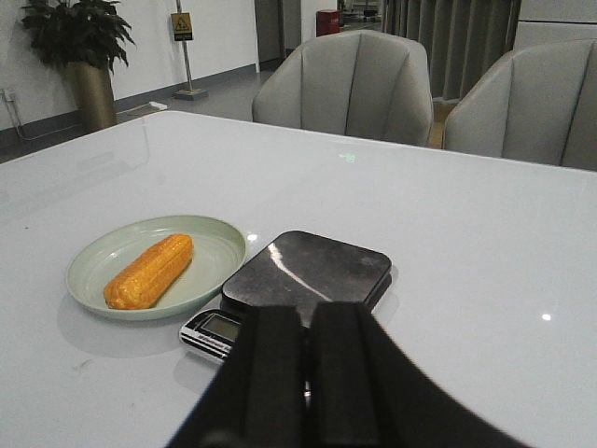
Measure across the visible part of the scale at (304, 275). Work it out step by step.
Real span ≈ 20.8 cm
Edge pixels: (189, 319), (380, 253)
Span in the image = √((380 - 189)² + (319 - 253)²) = 202 px
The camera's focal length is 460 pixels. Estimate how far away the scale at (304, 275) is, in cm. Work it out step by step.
Depth = focal length × real span / span in the image = 460 × 20.8 / 202 = 47.4 cm
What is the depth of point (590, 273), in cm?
52.0
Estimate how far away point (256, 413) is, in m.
0.072
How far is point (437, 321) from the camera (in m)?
0.456
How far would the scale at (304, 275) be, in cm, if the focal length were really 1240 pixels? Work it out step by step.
Depth = focal length × real span / span in the image = 1240 × 20.8 / 202 = 127.7 cm
